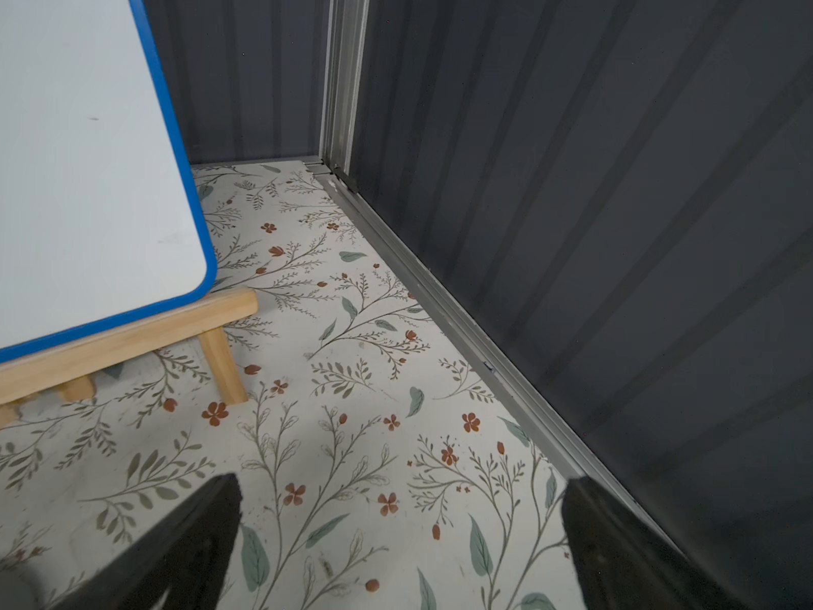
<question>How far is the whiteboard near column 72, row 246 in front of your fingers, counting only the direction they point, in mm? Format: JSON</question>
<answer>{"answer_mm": 90}</answer>
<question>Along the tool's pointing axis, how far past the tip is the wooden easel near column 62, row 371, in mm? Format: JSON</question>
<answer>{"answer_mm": 65}</answer>
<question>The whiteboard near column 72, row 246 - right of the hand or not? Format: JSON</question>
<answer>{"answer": false}</answer>
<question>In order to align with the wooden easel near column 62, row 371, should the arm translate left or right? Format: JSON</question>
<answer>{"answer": "left"}</answer>
